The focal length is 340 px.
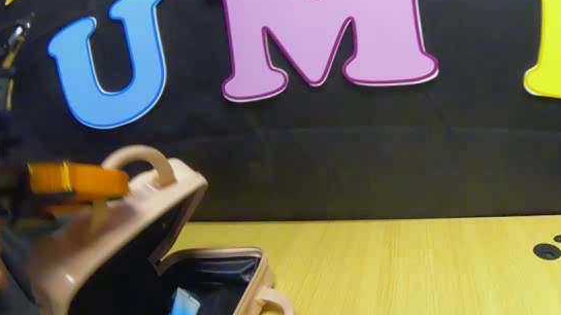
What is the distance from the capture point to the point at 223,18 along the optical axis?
20.92 inches

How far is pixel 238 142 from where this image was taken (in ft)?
2.120

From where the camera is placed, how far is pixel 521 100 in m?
0.456

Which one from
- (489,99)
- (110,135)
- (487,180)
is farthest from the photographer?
(110,135)

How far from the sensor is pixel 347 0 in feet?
1.540

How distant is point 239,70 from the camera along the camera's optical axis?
1.852ft

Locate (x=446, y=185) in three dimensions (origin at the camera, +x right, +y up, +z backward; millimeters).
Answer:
(319, -54, -579)

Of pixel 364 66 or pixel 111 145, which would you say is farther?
pixel 111 145

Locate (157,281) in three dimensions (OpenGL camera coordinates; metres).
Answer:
(-0.244, -0.243, -0.549)

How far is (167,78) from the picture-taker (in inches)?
23.86

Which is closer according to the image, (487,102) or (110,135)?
(487,102)

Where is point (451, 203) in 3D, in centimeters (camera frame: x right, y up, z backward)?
(34.3, -9.7, -59.5)

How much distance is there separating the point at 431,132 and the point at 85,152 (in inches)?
29.62

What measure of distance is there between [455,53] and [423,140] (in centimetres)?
19.0

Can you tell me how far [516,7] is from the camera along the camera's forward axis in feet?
1.295

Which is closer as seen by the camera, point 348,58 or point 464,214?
point 348,58

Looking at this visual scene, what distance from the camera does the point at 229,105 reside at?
0.606 meters

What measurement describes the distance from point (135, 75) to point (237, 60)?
0.724 ft

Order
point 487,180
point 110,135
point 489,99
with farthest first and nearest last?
point 110,135
point 487,180
point 489,99

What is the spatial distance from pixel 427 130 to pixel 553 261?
360 mm

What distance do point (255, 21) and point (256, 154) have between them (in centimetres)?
29.1

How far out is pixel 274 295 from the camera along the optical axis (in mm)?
450

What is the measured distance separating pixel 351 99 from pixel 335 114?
0.138 feet
